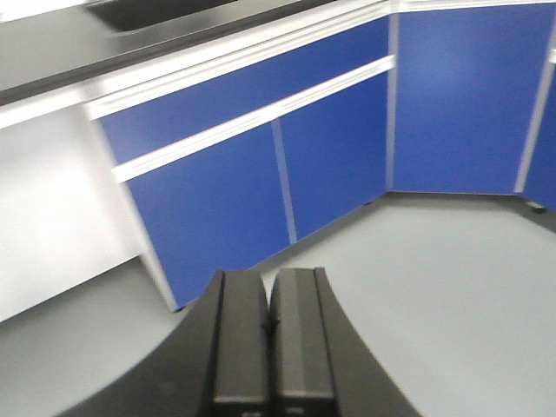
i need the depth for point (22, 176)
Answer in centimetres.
111
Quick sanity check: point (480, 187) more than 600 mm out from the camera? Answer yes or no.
yes
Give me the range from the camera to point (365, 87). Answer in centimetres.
114
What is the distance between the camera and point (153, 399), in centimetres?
7
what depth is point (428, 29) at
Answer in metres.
1.08
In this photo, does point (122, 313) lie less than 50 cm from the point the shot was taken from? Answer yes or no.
no
